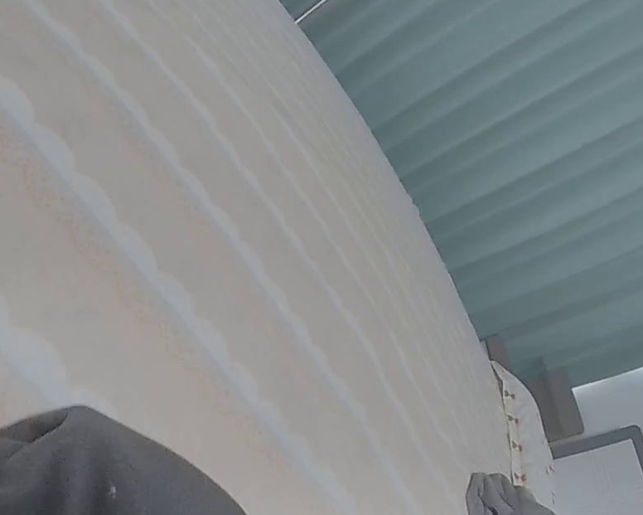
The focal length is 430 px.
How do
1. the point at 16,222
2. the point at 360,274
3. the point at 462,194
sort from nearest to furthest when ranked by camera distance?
the point at 16,222 < the point at 360,274 < the point at 462,194

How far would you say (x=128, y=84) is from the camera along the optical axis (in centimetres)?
23.6

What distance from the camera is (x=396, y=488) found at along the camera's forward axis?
332 mm

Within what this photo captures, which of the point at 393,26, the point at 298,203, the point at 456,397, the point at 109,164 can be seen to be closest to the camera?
the point at 109,164

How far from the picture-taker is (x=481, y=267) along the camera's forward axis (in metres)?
1.645

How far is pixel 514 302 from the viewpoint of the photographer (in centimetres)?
169.4

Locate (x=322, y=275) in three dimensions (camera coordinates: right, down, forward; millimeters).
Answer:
(1, 14, 360)

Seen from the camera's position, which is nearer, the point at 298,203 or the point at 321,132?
the point at 298,203

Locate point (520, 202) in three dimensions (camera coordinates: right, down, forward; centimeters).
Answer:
(67.8, -19.6, 152.3)

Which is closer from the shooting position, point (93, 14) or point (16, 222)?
point (16, 222)

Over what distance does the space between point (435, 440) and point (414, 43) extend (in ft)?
4.022

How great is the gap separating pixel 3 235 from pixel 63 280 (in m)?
0.027

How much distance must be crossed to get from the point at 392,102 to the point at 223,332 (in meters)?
1.373

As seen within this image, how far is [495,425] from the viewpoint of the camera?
3.411 feet

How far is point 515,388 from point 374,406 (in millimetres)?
1209

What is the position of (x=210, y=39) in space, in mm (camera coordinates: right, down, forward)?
(-95, -221, 414)

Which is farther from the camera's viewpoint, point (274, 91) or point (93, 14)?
point (274, 91)

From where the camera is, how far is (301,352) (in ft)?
0.887

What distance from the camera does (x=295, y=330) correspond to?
275mm

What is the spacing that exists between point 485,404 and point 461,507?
20.09 inches

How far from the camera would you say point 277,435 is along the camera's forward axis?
211 mm

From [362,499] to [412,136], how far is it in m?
1.353

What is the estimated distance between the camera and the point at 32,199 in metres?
0.137
